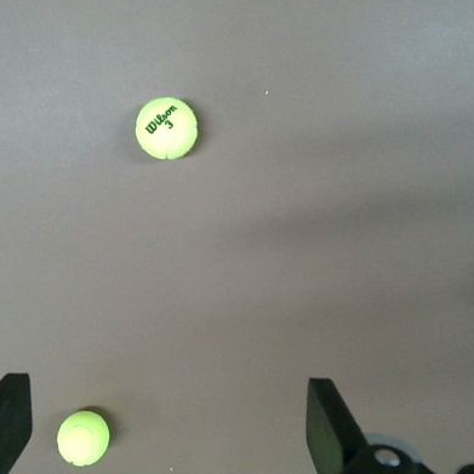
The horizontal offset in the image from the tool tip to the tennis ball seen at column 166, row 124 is 25 mm to the left.
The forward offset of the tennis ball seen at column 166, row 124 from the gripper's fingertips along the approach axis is 351 mm.
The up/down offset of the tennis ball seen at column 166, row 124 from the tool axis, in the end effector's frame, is 142 mm up.
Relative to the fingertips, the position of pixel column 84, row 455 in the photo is lower.
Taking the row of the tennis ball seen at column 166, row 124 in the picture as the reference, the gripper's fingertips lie below it.
